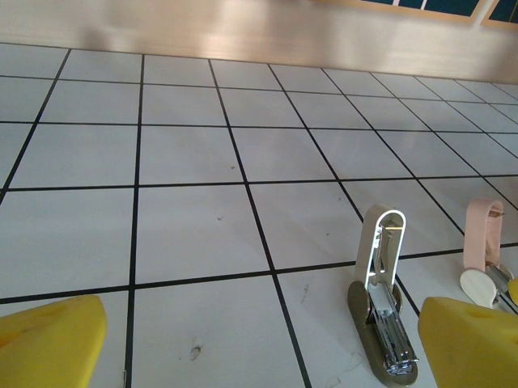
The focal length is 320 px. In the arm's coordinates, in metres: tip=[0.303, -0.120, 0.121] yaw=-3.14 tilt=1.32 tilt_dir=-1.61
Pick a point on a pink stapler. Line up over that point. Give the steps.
Pink stapler: pixel (484, 235)
Spot straight below the gripper: below the picture
Offset right in the picture ≈ 0.179 m
Offset up in the picture ≈ 0.112 m
Picture right, in the arm's axes = (cos(yaw), sin(yaw)) = (cos(-3.14), sin(-3.14)) = (-1.000, -0.002)
Picture up, in the arm's axes = (-sin(yaw), cos(yaw)) = (0.002, -1.000)
Move = offset right × picture right + offset up × picture up = 0.179 × (-1.000, -0.002) + 0.112 × (0.002, -1.000) = (-0.179, -0.112) m
New position = tip + move = (0.303, -0.120) + (-0.179, -0.112) = (0.124, -0.232) m
Length of the move = √((-0.179)² + (-0.112)²) = 0.211 m
Lined up before the move (within 0.02 m)? 0.211 ≥ 0.02, so no
